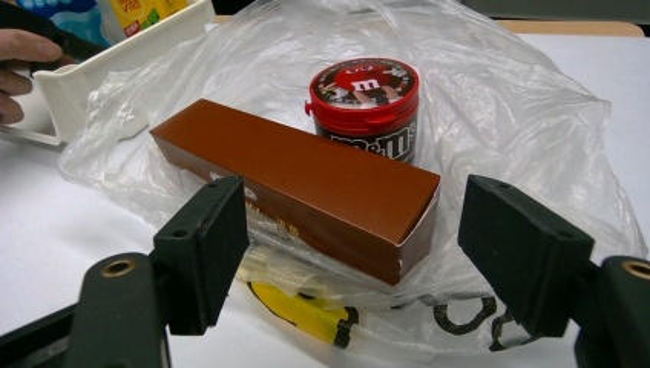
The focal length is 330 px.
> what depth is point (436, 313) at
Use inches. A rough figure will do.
6 in from the camera.
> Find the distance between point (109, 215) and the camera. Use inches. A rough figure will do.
Estimated at 10 in.
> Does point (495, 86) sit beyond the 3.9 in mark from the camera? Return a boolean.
True
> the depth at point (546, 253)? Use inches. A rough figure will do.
Around 3 in.
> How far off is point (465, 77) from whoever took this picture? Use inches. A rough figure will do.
7 in, roughly.
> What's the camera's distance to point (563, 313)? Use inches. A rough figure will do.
Close to 3 in.
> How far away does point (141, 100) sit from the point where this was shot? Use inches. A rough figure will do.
Looks like 10 in.
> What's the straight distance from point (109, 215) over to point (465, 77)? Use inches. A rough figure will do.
Best guess: 10 in.
